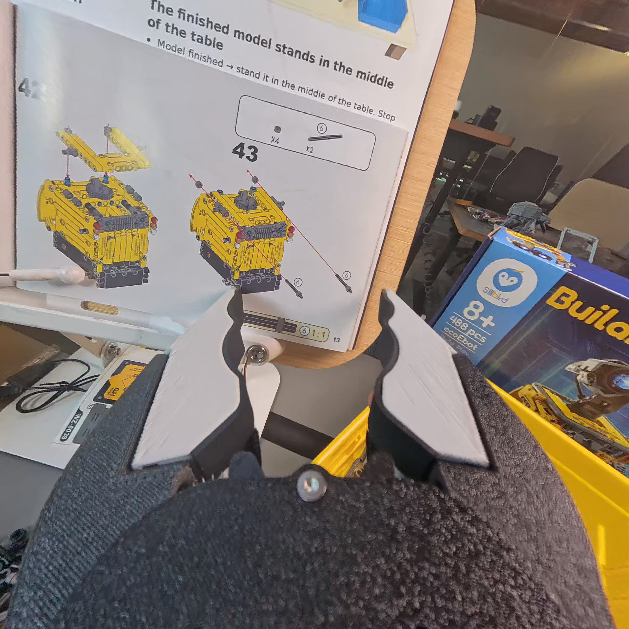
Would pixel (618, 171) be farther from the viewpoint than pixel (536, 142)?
no
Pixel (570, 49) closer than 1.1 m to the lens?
no
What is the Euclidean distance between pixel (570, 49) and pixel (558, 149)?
around 0.82 m
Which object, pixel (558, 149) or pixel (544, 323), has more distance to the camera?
pixel (558, 149)
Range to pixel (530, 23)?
around 2.48 m
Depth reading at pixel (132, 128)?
around 0.13 m
